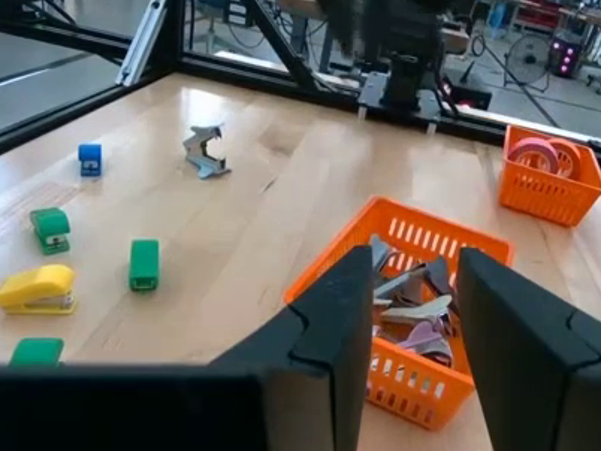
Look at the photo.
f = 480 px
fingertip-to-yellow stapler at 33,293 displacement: left: 20.3 centimeters, down: 9.5 centimeters and forward: 13.6 centimeters
